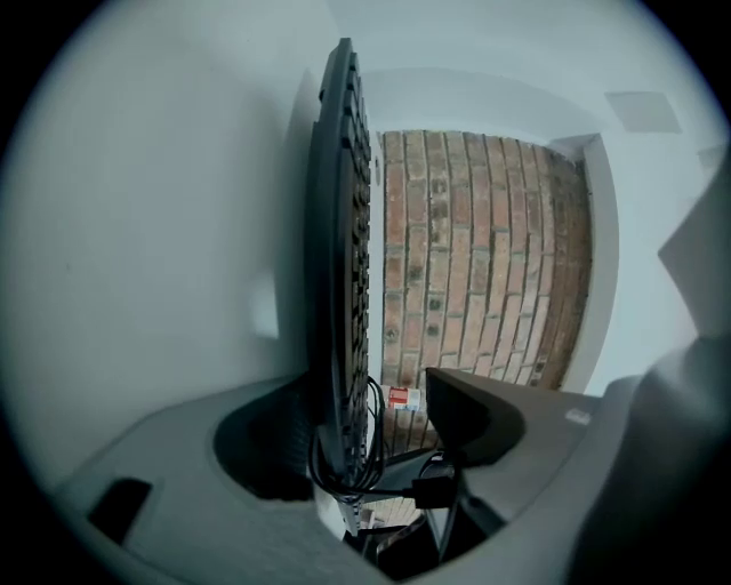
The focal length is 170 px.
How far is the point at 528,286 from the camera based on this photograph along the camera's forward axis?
0.412 metres

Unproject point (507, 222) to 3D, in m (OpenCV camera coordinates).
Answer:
(0.402, -0.200, 0.396)

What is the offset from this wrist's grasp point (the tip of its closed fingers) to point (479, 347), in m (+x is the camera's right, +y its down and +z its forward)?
(0.343, 0.124, 0.365)

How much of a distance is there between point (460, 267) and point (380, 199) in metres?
0.289

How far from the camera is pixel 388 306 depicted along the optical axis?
0.507 m

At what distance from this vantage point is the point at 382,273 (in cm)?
47.6

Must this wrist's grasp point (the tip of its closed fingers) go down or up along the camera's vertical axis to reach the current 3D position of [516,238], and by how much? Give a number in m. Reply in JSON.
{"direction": "up", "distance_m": 0.209}

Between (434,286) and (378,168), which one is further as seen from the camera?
(434,286)

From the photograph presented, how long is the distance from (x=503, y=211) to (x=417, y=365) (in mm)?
536

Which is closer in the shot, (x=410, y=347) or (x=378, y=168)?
(x=378, y=168)

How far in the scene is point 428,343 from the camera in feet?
1.652

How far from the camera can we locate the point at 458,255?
1.456 ft

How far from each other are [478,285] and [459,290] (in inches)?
2.26

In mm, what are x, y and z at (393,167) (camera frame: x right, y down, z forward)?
(74, -362, 435)

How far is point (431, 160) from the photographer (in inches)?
16.13

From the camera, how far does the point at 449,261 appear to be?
1.482 feet

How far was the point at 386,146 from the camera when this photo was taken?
1.399 feet

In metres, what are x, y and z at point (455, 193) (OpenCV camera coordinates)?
(0.244, -0.275, 0.415)

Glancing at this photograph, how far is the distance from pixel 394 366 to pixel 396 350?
6.1 cm

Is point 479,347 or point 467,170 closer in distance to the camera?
point 467,170

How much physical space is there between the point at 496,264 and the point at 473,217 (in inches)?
5.86

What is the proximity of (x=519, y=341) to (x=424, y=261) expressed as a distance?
415 mm

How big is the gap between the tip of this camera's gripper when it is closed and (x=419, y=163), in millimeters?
541

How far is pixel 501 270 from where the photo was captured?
42.4cm
